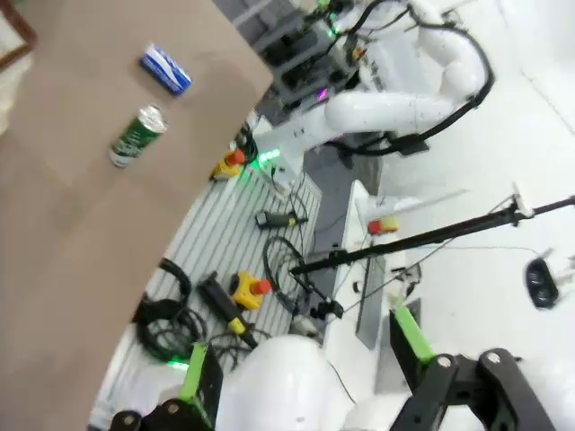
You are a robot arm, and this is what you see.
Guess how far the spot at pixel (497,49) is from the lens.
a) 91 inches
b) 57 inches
a
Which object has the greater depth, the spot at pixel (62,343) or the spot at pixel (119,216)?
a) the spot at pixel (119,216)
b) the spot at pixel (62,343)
a
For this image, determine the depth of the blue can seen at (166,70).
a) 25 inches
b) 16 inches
a
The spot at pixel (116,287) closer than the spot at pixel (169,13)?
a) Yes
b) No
a
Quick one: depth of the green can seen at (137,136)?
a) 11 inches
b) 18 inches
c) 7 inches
b
